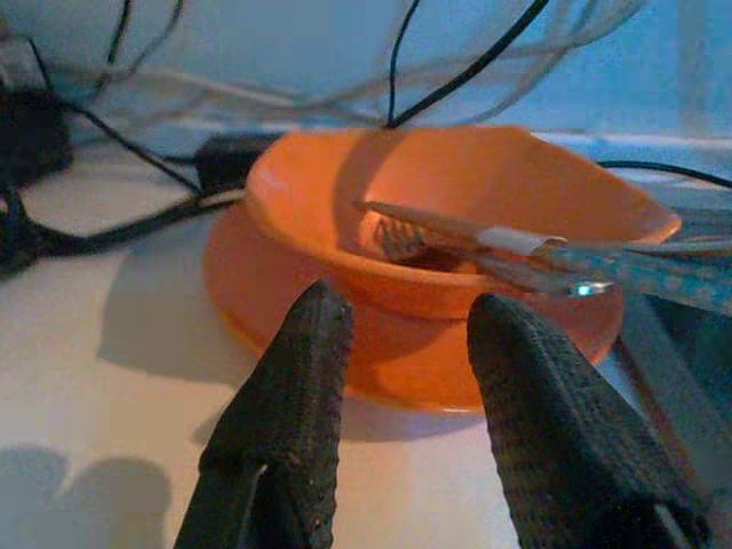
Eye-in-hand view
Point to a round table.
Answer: I don't see any round table in this image.
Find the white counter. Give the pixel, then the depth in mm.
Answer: [103, 376], 188 millimeters
